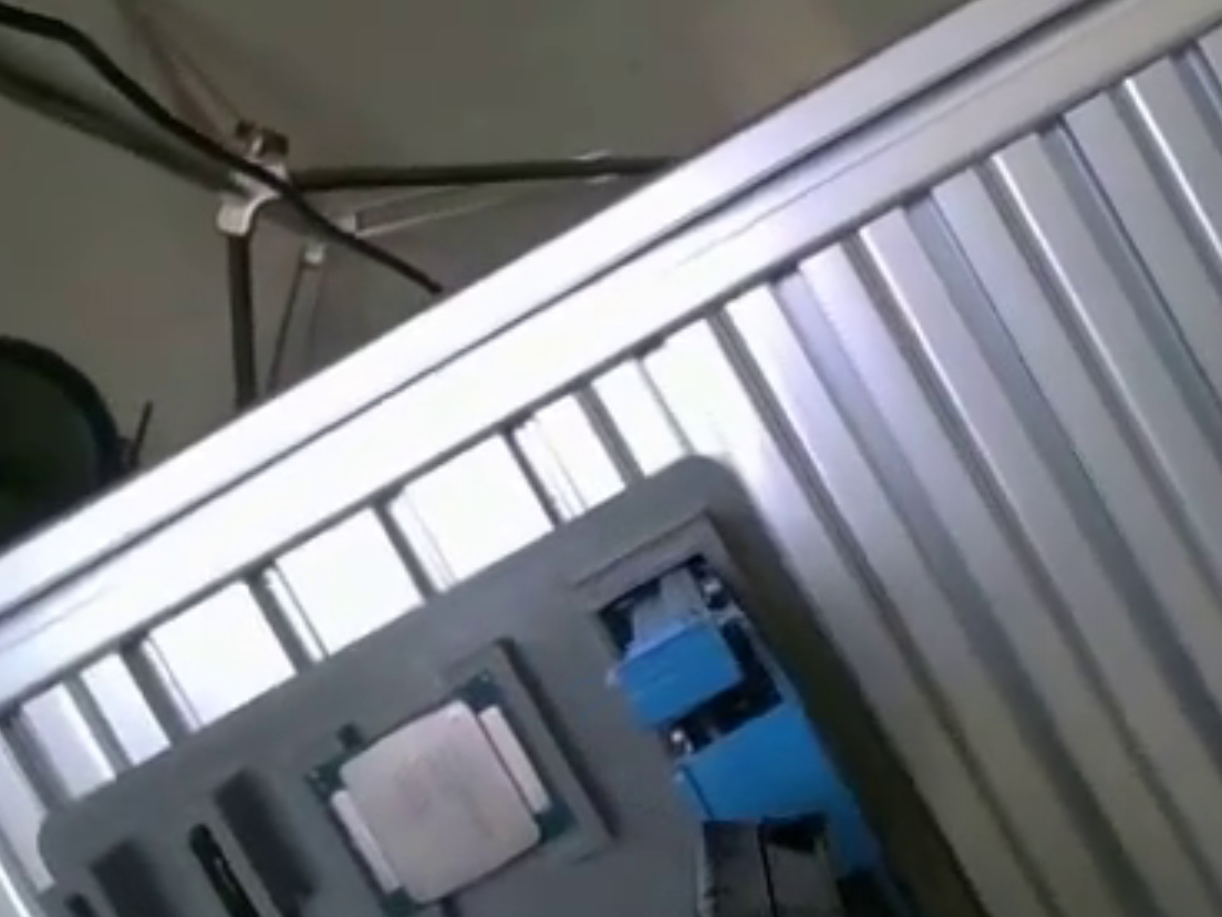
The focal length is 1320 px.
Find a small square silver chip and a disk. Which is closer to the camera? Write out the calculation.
Small square silver chip: at (439, 802), depth ~ 32.7 cm
Disk: at (708, 706), depth ~ 19.2 cm
Depths: 19.2 < 32.7
Closer to the camera: disk
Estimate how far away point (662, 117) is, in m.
1.151
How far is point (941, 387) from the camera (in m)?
0.347
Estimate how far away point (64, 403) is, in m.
1.122
